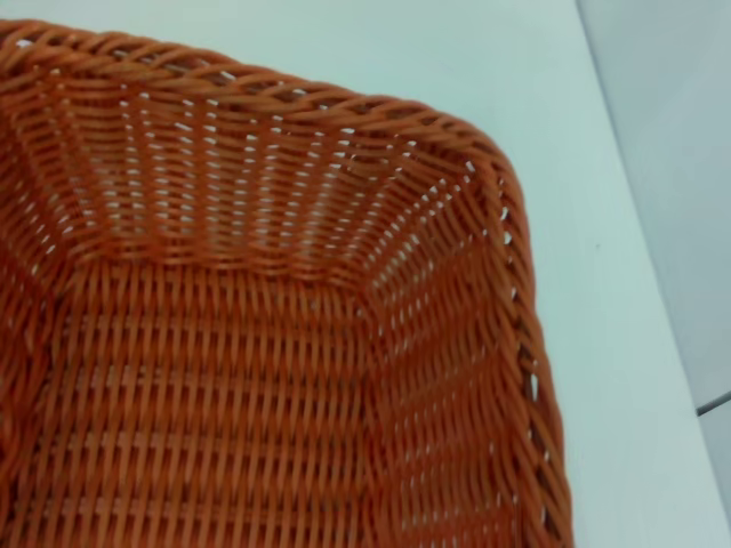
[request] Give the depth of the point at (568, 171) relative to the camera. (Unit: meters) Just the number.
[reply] 0.426
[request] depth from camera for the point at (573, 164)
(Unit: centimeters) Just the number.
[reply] 42.8
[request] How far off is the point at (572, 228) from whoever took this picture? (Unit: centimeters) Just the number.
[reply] 41.4
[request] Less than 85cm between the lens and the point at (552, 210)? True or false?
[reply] True
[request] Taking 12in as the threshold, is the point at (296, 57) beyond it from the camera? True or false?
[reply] True
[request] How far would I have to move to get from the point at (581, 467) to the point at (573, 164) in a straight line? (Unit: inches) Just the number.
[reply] 7.2
